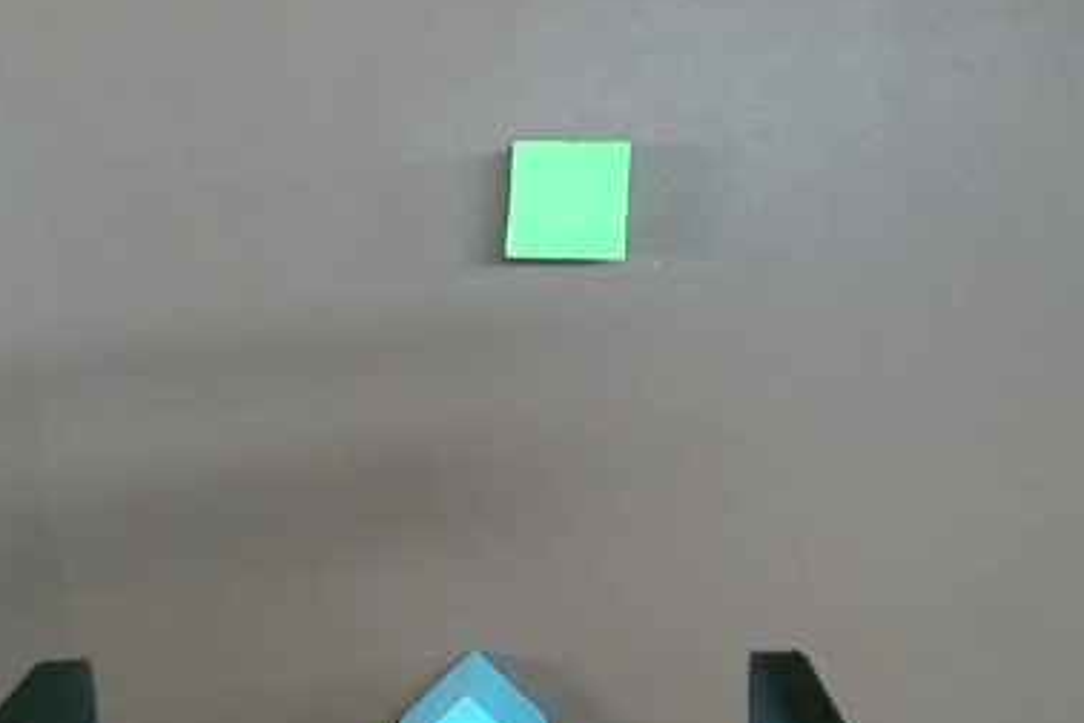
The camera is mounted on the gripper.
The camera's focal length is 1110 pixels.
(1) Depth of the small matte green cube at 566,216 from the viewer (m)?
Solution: 0.554m.
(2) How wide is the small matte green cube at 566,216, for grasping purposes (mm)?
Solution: 57mm.
